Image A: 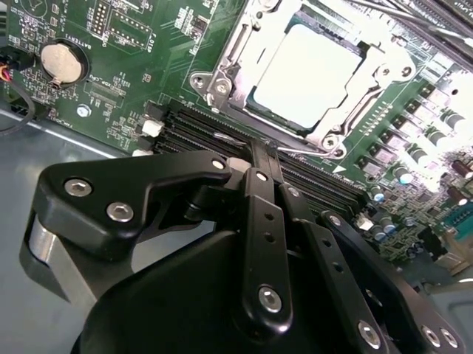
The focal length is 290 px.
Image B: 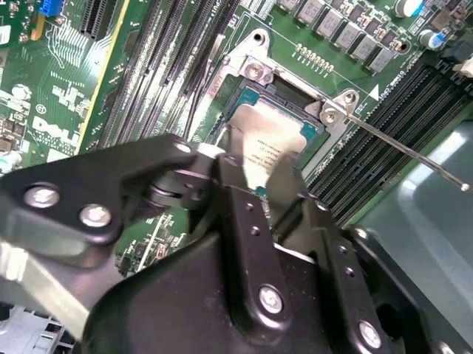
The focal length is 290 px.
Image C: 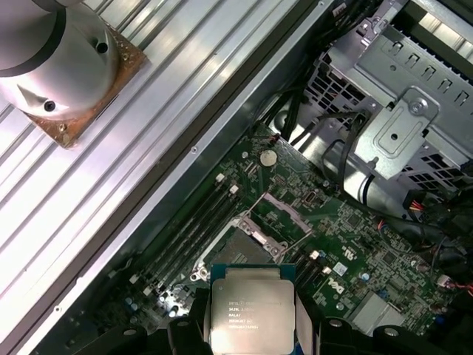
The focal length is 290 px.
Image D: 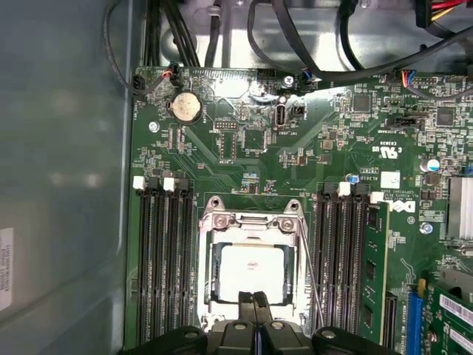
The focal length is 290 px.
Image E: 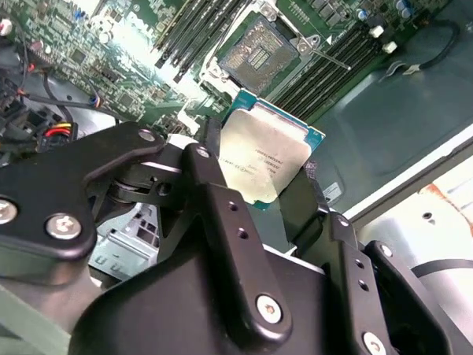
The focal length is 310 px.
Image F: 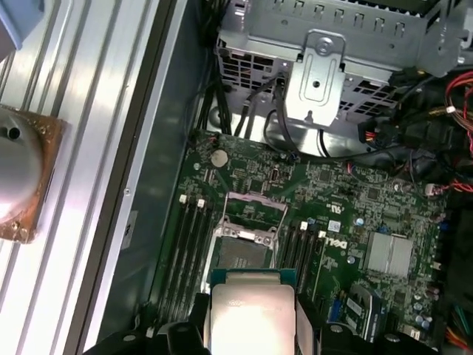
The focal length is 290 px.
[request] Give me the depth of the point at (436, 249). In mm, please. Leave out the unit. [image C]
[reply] 325
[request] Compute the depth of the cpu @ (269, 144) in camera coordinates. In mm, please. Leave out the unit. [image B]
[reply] 156
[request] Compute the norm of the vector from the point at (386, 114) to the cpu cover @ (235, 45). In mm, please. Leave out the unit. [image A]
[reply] 94
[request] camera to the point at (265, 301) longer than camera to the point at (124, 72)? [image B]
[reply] No
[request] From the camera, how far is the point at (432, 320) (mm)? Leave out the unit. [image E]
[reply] 88
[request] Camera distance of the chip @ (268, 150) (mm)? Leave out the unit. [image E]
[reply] 144
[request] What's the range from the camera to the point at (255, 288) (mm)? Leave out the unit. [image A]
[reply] 64
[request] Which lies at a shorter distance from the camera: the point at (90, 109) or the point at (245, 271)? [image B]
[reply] point at (245, 271)
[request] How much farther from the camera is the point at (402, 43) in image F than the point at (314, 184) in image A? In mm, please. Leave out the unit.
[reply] 70
